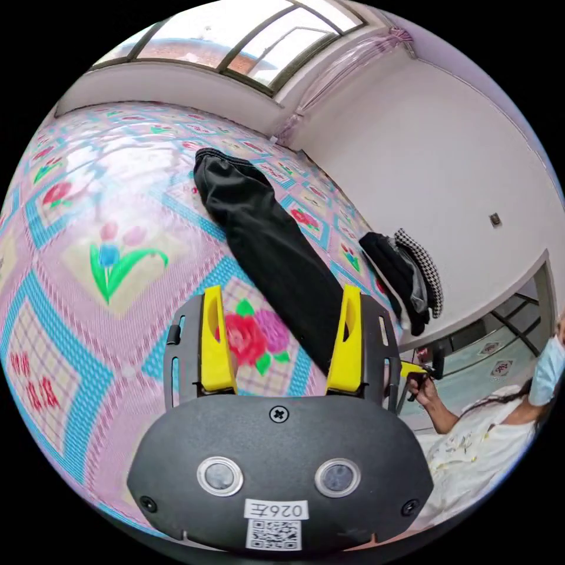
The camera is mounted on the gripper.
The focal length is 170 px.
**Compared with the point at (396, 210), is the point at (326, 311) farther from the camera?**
no

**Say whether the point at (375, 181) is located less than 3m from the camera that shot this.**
yes

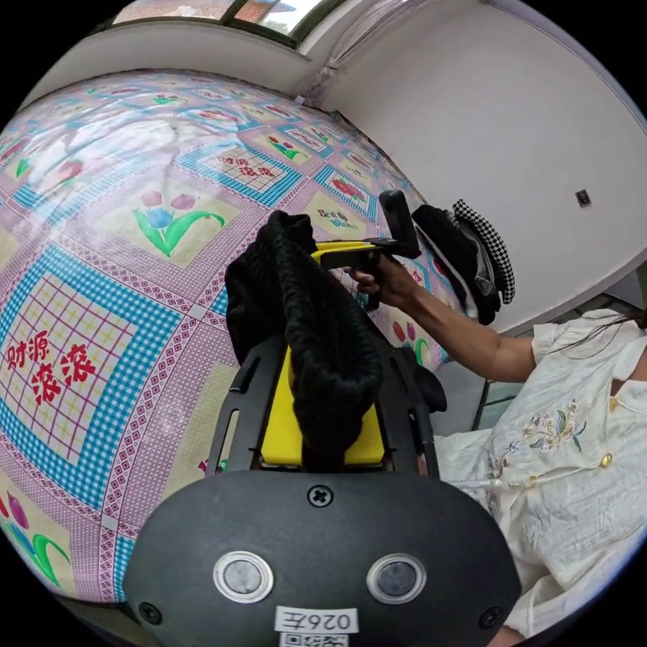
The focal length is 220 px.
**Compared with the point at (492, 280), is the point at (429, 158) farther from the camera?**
yes

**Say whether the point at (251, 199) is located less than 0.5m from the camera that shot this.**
yes

